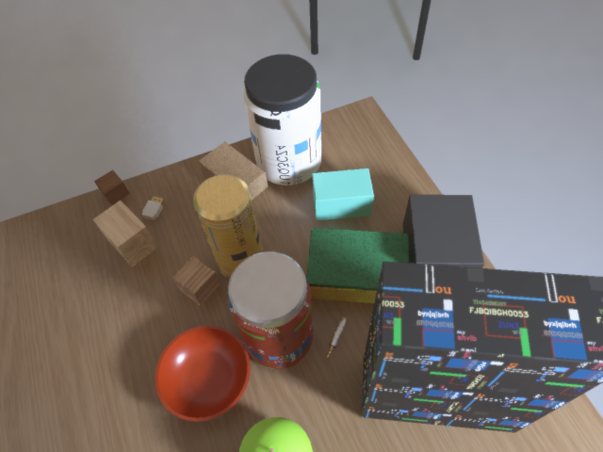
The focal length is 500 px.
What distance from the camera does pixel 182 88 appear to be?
1.819 meters

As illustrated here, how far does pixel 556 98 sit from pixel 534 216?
1.687 feet

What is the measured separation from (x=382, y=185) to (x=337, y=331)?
20.3cm

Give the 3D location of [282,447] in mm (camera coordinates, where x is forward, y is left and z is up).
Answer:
(413, 16, -184)

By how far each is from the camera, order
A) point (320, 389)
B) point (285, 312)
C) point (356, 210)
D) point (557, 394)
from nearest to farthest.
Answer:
1. point (557, 394)
2. point (285, 312)
3. point (320, 389)
4. point (356, 210)

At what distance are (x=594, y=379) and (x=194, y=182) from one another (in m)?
0.484

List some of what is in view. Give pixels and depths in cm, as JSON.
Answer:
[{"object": "jar", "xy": [272, 309], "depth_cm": 40.7}, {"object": "sponge", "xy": [350, 262], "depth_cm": 52.5}, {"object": "plug", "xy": [153, 208], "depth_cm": 60.9}]

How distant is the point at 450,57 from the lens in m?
1.843

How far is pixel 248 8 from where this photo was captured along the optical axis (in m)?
2.060

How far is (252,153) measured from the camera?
2.174 ft

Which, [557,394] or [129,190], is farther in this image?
[129,190]

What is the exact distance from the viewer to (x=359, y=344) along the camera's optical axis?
51.8 centimetres

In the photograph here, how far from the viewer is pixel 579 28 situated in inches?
74.73

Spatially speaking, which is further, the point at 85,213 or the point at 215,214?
the point at 85,213

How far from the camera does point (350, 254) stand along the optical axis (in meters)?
0.530

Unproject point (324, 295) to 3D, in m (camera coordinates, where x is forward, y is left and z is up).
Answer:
(0.534, -0.025, -0.074)

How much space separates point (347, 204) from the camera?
22.70 inches

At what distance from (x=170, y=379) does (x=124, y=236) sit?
0.162 metres
